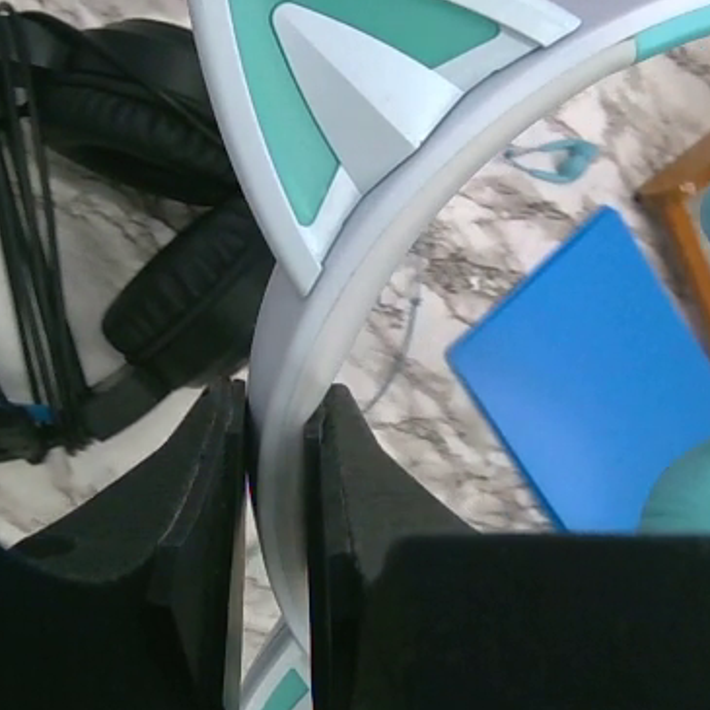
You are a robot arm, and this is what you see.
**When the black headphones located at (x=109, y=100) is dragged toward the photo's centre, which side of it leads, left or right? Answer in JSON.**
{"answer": "right"}

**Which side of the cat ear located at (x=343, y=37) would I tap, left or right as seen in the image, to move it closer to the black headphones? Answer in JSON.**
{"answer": "right"}

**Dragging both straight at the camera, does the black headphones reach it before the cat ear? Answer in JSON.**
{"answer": "no"}

